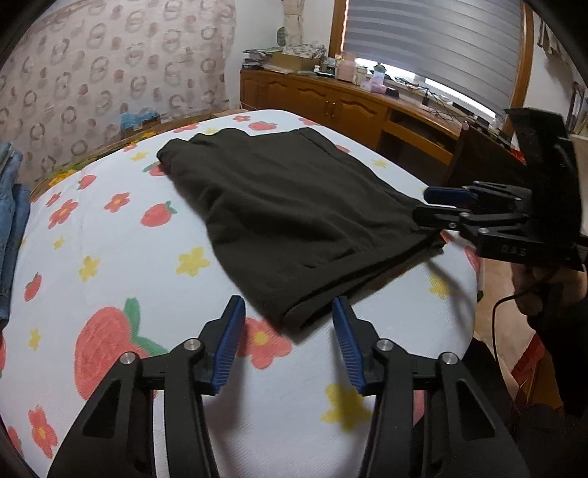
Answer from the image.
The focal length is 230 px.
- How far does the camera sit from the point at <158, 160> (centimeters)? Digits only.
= 25.0
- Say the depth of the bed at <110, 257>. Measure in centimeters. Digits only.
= 14.6
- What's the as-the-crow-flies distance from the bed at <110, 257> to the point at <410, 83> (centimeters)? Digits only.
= 176.5
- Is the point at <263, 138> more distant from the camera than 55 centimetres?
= No.
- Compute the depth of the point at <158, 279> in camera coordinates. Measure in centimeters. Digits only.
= 14.1
